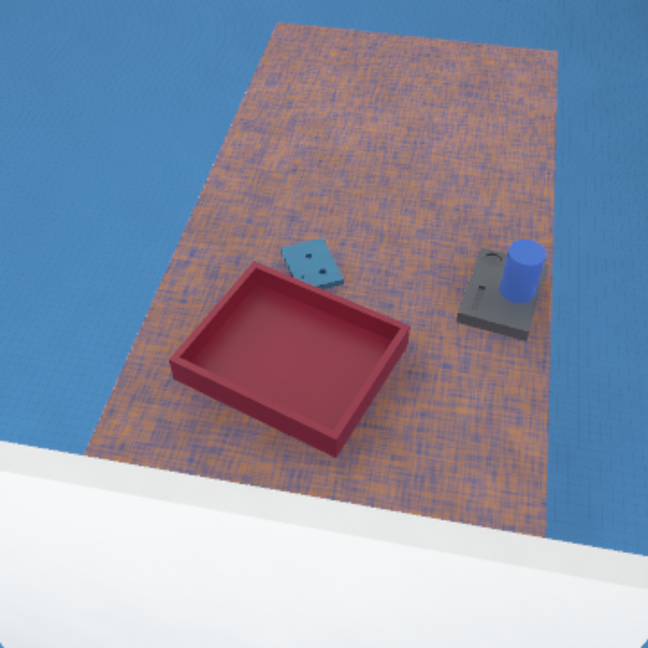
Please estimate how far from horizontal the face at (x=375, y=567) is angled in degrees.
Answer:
90
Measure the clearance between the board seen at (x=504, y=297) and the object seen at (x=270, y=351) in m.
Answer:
0.073
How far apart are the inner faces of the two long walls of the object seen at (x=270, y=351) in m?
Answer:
0.165
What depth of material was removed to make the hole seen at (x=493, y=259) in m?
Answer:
0.004
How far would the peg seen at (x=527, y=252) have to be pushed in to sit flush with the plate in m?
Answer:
0.068
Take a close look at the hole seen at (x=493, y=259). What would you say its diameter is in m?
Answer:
0.025
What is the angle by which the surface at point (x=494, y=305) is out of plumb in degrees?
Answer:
89
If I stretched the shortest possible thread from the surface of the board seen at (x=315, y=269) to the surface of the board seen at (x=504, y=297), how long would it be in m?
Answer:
0.154
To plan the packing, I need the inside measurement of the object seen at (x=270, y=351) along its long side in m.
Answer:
0.203
